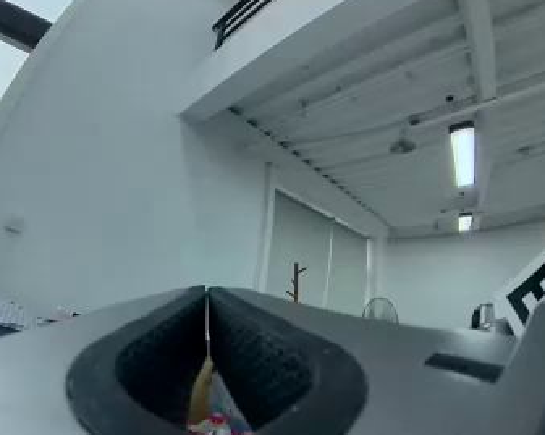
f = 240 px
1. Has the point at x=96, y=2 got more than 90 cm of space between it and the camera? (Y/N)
Y.
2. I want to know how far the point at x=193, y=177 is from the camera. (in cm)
The depth is 200.6 cm.
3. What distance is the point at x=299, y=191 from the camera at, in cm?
Roughly 328.7 cm.
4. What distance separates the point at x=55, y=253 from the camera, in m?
Depth: 1.143 m.
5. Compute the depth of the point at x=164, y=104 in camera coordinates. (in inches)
Depth: 70.2 in.
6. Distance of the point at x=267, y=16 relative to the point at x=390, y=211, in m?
Estimated: 4.496 m.
